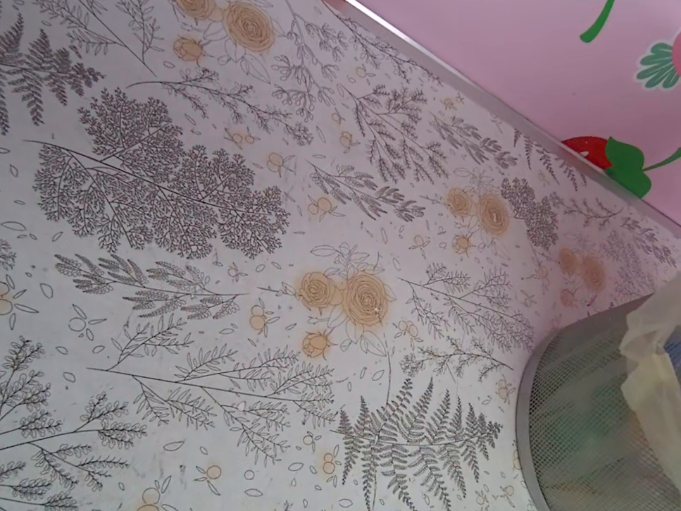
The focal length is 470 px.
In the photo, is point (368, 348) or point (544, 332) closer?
point (368, 348)

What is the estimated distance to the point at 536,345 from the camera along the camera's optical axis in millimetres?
423

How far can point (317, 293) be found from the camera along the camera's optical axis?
35.7 cm

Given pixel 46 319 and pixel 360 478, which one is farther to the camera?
pixel 360 478

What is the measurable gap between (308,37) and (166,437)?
1.031ft

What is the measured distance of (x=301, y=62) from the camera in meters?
0.417

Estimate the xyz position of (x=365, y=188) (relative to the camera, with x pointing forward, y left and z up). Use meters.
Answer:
(0.403, -0.023, 0.049)

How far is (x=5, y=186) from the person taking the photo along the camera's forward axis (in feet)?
1.009

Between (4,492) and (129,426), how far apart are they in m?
0.064

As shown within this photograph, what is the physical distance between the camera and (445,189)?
437mm

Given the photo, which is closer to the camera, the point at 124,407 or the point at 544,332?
the point at 124,407

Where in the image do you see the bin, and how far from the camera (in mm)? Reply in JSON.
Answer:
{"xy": [577, 444], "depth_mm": 325}

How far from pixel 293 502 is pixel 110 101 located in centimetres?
27.6

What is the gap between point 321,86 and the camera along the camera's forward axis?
41.7cm

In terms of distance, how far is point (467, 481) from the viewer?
13.97 inches

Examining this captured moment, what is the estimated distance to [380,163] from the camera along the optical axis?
0.417 metres

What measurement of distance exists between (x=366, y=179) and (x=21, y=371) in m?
0.264

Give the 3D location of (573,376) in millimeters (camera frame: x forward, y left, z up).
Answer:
(349, -186, -90)
